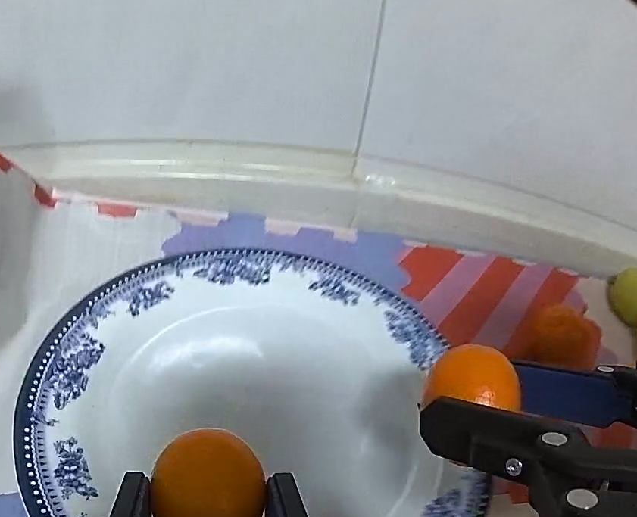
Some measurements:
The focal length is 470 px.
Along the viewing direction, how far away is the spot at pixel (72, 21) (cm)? 22.7 cm
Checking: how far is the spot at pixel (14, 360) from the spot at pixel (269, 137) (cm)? 20.5 cm
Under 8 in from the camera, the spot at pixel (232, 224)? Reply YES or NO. NO
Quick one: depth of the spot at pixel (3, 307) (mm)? 205 mm
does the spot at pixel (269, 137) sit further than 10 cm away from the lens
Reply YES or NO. YES
